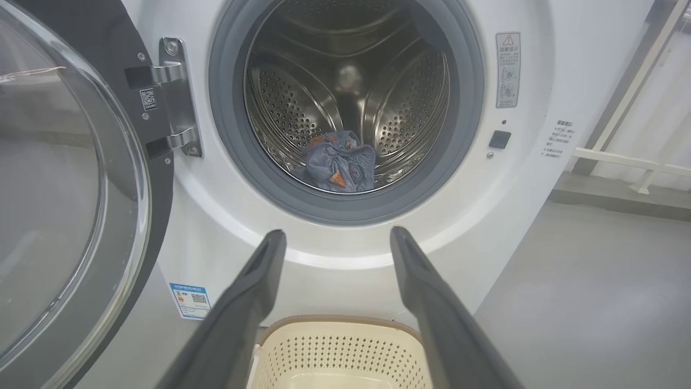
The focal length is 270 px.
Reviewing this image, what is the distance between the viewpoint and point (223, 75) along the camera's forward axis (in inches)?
11.38

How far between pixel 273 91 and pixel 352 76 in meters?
0.184

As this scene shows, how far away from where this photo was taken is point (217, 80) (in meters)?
0.291

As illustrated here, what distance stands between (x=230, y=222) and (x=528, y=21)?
44.0 centimetres

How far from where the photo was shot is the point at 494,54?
0.273 m

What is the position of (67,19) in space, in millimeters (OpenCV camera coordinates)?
(-194, -121, 167)

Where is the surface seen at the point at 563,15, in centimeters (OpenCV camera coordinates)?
(20.9, -16.9, 23.5)

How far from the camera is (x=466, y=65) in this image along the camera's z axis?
0.911 feet

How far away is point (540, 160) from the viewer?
31.8 cm

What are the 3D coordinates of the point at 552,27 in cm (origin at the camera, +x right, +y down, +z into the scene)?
(20.4, -16.1, 24.4)

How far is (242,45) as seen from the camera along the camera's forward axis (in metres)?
0.275

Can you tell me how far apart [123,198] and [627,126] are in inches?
73.31

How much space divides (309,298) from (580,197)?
1.453 meters

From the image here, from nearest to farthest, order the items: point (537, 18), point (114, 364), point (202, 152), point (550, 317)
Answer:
point (537, 18) < point (202, 152) < point (114, 364) < point (550, 317)

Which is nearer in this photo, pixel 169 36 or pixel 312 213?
pixel 169 36

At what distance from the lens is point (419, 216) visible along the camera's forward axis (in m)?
0.391

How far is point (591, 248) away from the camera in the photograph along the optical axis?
3.093 ft

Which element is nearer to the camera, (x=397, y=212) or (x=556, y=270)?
(x=397, y=212)

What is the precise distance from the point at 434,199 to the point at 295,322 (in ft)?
0.975

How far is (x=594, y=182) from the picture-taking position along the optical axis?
52.49 inches

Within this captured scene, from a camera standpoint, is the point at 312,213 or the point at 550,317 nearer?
the point at 312,213

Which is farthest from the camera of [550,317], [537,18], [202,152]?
[550,317]

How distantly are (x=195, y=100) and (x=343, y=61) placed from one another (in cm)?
37.3
